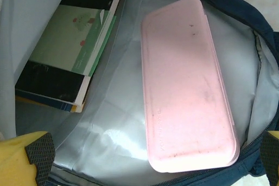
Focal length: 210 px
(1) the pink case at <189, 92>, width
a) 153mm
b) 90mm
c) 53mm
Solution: b
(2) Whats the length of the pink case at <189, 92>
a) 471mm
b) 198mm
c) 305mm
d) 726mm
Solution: b
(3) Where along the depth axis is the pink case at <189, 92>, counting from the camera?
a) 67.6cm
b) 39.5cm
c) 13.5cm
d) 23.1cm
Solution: d
